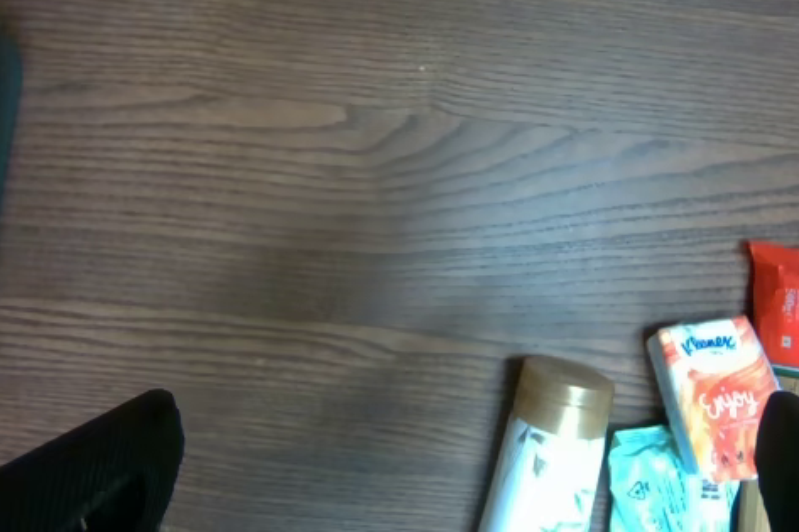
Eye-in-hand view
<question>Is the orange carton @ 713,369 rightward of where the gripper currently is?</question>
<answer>Yes</answer>
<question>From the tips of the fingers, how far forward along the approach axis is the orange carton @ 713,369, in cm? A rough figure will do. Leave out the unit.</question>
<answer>15</answer>
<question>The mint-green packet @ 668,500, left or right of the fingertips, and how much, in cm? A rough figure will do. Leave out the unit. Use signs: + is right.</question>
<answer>11</answer>
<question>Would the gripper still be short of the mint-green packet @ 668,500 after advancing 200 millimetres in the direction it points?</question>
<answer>No</answer>
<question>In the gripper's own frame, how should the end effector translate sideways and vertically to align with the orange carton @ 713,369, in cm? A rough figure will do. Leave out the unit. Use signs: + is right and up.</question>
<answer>(13, -11)</answer>
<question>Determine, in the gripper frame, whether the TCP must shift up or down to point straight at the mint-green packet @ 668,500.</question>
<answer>down</answer>
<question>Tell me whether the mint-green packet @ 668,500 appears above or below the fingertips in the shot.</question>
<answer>Below</answer>
